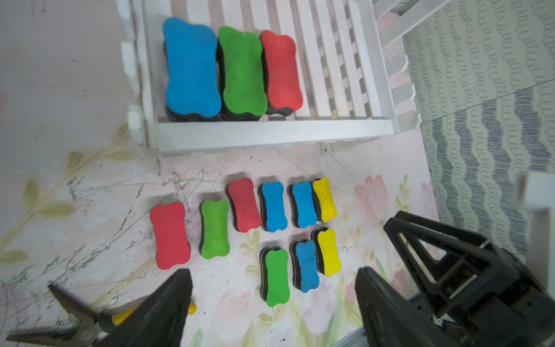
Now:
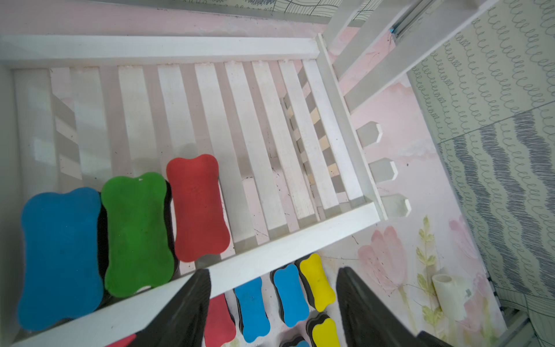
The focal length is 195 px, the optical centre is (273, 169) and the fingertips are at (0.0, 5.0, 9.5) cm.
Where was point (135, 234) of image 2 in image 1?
[241, 73]
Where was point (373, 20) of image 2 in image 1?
out of view
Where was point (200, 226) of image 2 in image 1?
[284, 85]
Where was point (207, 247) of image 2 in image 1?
[288, 101]
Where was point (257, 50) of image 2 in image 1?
out of view
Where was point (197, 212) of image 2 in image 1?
[282, 74]
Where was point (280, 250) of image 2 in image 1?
[330, 128]
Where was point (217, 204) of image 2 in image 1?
[295, 73]
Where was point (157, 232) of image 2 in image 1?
[256, 77]
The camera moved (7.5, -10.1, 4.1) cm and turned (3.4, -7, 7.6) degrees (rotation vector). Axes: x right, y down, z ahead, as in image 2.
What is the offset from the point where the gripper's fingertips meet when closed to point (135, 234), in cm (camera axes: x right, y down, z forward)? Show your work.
Same point in image 1: (241, 73)
Lens distortion: small, but non-square pixels can throw off triangulation
Depth by eye ≈ 12.6 cm
Right of the camera ≈ -9.0 cm
Down from the camera ≈ 4.0 cm
Offset = (right, down, depth) − fingertips = (-9.0, 4.0, 12.6) − (0.0, 5.0, 9.5) = (-9.0, -1.0, 3.1) cm
Between the fingers? no
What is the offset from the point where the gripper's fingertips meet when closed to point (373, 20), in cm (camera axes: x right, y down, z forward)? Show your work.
Same point in image 1: out of view, so can't triangulate
Depth by eye ≈ 17.2 cm
Right of the camera ≈ 8.8 cm
Down from the camera ≈ -12.3 cm
Offset = (right, down, depth) − fingertips = (8.8, -12.3, 17.2) − (0.0, 5.0, 9.5) = (8.8, -17.3, 7.7) cm
Between the fingers? no
